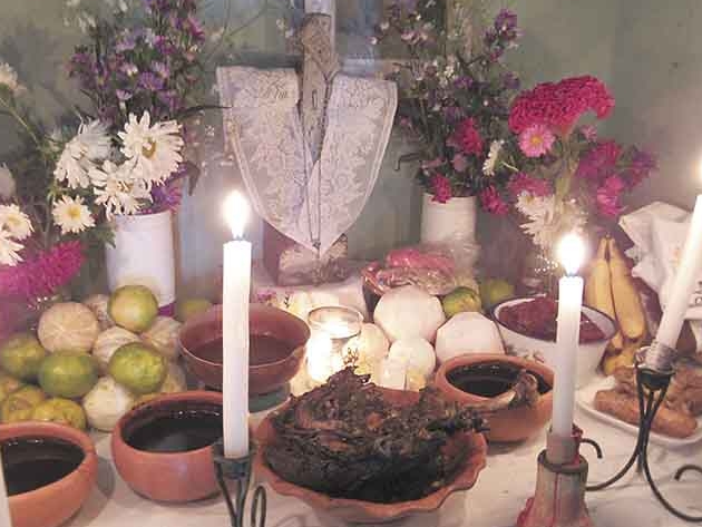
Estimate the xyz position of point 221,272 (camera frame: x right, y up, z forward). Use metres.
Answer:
(-0.23, -0.02, 1.28)

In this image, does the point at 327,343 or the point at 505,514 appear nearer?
the point at 505,514

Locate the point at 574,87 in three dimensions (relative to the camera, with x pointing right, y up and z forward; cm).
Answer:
(32, 25, 107)

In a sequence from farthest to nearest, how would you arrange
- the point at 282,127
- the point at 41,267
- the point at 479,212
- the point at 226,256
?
1. the point at 479,212
2. the point at 282,127
3. the point at 41,267
4. the point at 226,256

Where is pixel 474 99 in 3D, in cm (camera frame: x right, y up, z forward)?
(21, 28, 125)

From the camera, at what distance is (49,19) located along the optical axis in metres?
1.09

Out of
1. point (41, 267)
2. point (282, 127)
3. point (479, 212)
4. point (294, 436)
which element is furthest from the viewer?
point (479, 212)

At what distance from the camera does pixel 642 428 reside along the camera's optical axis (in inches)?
31.6

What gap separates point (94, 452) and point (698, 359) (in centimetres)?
90

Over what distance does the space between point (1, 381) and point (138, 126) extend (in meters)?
0.36

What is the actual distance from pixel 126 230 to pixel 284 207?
24 centimetres

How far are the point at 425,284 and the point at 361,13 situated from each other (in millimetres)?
469

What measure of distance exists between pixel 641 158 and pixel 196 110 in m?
0.70

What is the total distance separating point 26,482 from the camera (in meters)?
0.72

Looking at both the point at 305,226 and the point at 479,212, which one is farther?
the point at 479,212

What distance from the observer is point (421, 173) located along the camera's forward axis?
1.29 m

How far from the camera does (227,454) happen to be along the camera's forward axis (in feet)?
2.01

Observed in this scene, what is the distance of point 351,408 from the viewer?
75 centimetres

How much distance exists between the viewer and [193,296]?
128 centimetres

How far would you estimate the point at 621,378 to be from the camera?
1.01m

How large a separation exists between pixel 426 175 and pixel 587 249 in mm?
308

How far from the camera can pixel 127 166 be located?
37.5 inches

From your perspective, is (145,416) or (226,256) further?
(145,416)
